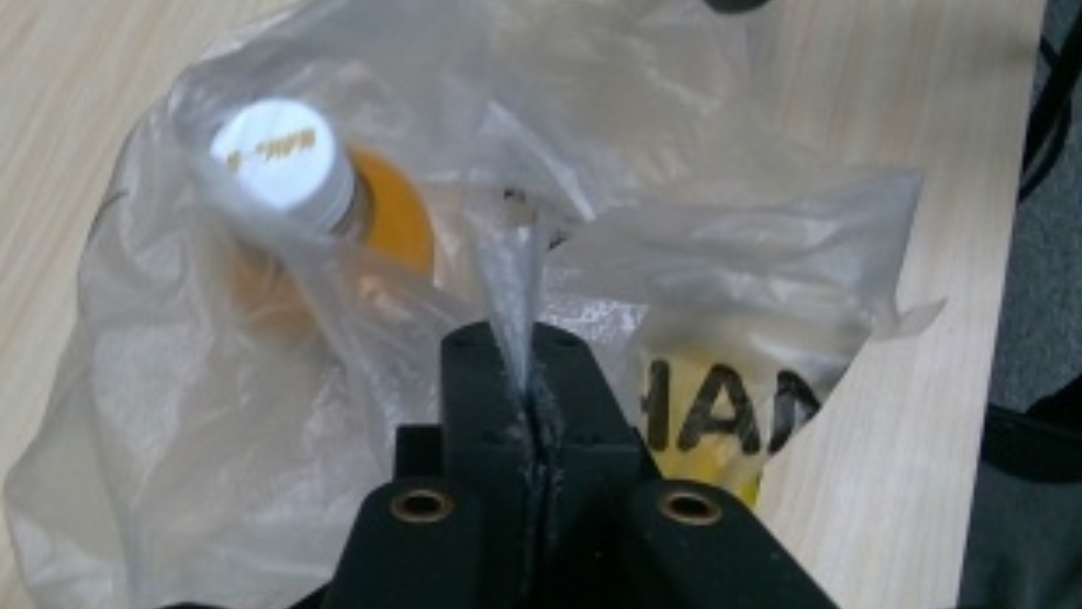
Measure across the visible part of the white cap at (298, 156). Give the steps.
Physical span ≈ 2.3 cm
Opposite edges: (256, 198), (328, 127)
Apparent span = √((328 − 256)² + (198 − 127)²) = 101 px
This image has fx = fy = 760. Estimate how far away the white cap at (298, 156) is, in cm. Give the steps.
Depth = focal length × physical span ÷ apparent span = 760 × 2.3 ÷ 101 = 17.3 cm
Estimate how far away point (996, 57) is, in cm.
33.8
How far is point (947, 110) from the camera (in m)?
0.333
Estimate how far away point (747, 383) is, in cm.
24.3
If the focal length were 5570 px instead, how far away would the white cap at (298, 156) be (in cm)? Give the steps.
Depth = focal length × physical span ÷ apparent span = 5570 × 2.3 ÷ 101 = 126.8 cm
